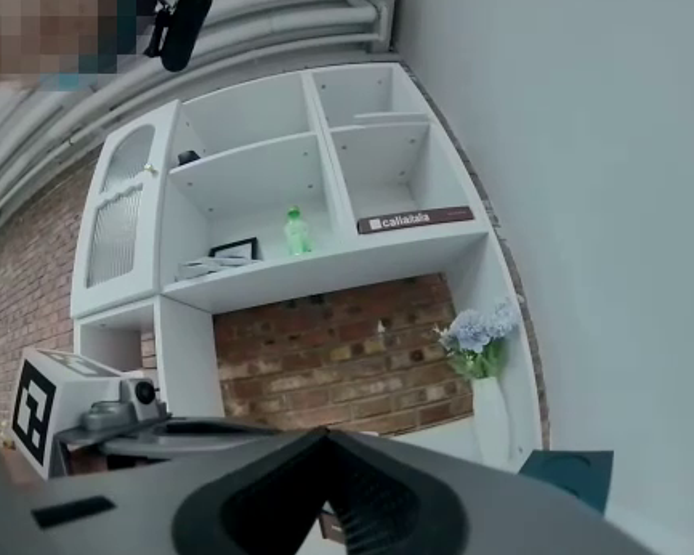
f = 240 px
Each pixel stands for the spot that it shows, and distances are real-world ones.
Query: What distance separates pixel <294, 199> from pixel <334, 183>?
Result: Approximately 29.5 centimeters.
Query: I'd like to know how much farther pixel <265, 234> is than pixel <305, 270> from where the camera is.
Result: About 23.6 centimeters further away.
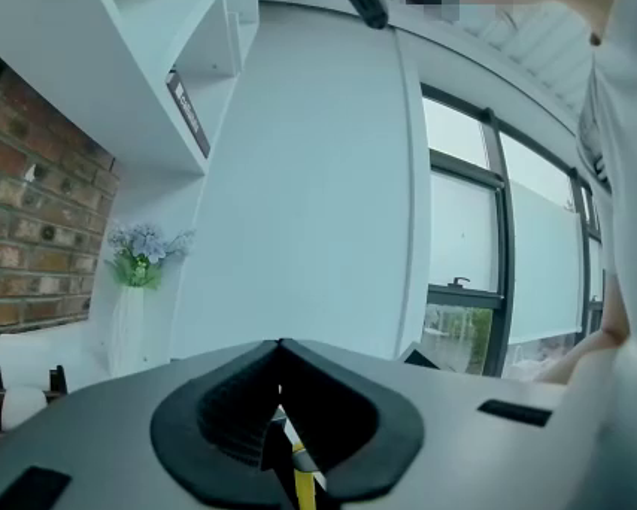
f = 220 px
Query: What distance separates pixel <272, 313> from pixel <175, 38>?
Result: Approximately 78.8 centimeters.
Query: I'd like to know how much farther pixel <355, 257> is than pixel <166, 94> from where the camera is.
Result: About 63.6 centimeters further away.
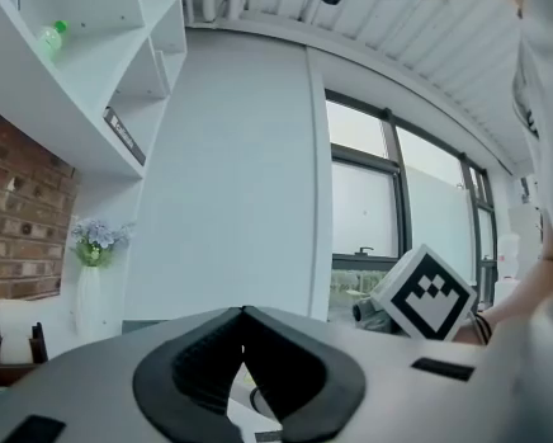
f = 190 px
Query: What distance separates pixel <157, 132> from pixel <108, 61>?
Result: Approximately 64.4 centimeters.
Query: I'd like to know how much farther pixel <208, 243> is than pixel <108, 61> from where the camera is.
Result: About 57.7 centimeters further away.
